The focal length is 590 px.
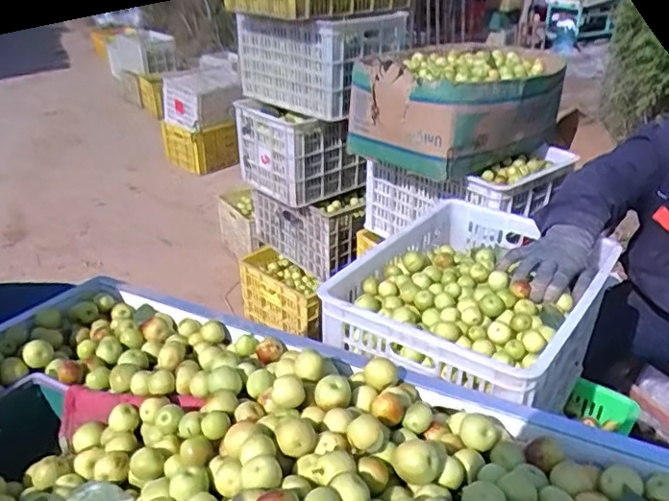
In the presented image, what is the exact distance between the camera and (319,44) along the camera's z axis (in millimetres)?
1494

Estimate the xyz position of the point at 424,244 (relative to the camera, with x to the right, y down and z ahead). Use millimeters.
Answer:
(173, -12, 1133)

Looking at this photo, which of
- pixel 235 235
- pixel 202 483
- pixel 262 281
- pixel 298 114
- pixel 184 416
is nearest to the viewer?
pixel 202 483

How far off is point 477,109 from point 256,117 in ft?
2.480

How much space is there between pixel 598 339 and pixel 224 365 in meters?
1.157

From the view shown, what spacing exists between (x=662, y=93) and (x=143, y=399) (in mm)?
2591

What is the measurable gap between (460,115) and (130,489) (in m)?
0.944

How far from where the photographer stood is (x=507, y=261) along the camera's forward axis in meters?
0.990

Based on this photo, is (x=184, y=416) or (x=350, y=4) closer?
(x=184, y=416)

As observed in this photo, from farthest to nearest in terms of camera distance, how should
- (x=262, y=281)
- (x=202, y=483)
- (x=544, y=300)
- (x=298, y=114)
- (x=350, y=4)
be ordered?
(x=262, y=281) > (x=298, y=114) > (x=350, y=4) > (x=544, y=300) > (x=202, y=483)

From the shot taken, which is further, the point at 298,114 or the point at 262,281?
the point at 262,281

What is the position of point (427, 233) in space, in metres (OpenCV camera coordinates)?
(0.178, -0.032, 1.127)

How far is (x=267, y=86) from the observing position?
5.593ft

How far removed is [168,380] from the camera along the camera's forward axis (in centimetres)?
68.9

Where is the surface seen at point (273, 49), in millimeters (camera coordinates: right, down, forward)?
(-167, -552, 1611)

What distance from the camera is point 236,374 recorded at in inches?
26.44

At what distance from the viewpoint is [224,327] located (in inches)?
31.71

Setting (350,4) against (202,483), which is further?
(350,4)

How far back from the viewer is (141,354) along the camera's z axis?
767 mm

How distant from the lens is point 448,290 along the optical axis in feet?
3.058

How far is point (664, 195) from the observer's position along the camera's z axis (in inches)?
47.93

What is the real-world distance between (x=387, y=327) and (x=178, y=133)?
2264mm

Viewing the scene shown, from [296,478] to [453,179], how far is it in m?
0.933
